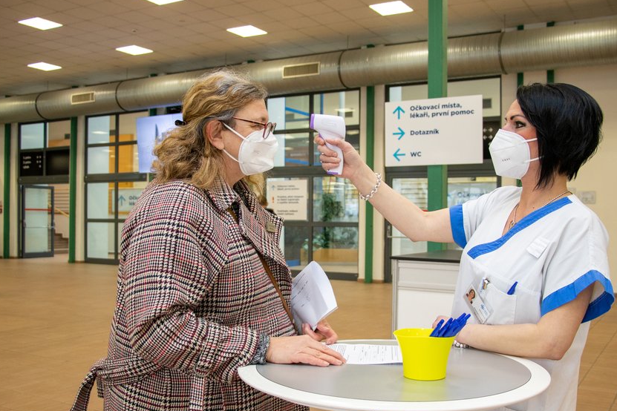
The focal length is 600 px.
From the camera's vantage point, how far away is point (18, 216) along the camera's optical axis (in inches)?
636

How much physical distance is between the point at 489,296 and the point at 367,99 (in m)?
9.63

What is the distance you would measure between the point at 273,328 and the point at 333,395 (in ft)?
1.33

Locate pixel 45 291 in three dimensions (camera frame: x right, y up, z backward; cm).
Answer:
(-409, -135, -942)

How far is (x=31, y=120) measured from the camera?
48.4ft

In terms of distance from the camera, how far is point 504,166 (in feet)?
5.60

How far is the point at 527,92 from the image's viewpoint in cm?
159

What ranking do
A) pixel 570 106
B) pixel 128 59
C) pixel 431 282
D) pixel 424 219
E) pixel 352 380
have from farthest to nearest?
pixel 128 59 > pixel 431 282 > pixel 424 219 > pixel 570 106 > pixel 352 380

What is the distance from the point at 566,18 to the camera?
8956 mm

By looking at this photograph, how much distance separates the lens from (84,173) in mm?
15010

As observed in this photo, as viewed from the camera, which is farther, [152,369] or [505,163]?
[505,163]

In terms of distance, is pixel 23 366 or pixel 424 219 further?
pixel 23 366

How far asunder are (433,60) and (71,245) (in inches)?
487

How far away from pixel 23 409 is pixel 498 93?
8.45 metres

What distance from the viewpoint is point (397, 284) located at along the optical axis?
12.1 feet

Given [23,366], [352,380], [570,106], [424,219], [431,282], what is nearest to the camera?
[352,380]

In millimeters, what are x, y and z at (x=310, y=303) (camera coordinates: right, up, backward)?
(6, -260, -1591)

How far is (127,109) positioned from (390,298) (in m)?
6.93

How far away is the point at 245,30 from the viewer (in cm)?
980

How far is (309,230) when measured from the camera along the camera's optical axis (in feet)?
38.4

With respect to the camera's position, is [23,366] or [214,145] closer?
[214,145]

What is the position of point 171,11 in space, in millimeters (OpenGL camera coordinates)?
(-1993, 2833, -8829)

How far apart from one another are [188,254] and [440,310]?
2522 millimetres
